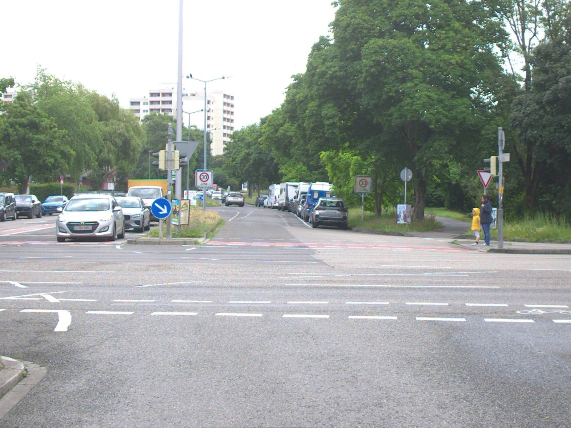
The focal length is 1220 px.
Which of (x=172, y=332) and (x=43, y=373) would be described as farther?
(x=172, y=332)

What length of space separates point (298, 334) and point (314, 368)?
78.1 inches

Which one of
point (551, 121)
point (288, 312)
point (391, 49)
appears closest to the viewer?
point (288, 312)

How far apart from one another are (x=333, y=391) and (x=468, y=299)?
7.46m

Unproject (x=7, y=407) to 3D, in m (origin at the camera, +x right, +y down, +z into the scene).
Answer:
(-1.84, 1.27, 8.08)

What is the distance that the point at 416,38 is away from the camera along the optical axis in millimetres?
55143

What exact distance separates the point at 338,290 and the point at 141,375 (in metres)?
8.18

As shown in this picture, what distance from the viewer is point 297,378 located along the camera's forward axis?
917 cm

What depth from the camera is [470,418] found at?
7.77 metres

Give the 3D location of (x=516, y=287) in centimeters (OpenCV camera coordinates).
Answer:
(341, 108, 1810)

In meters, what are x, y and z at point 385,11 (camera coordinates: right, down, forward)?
(4.84, -9.72, 59.08)

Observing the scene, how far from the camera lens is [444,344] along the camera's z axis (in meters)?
11.0

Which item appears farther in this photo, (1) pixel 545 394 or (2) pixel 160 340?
(2) pixel 160 340

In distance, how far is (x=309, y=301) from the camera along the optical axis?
15.2m

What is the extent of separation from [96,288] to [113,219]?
802 inches

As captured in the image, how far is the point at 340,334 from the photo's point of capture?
11506 millimetres

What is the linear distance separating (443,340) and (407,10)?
46528mm

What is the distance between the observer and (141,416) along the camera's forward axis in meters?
7.79

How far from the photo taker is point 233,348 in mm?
10585

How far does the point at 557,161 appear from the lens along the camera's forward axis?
198 feet

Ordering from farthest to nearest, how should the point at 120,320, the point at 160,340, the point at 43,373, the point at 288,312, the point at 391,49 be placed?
1. the point at 391,49
2. the point at 288,312
3. the point at 120,320
4. the point at 160,340
5. the point at 43,373

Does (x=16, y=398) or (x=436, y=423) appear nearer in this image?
(x=436, y=423)

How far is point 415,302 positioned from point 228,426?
7.78m
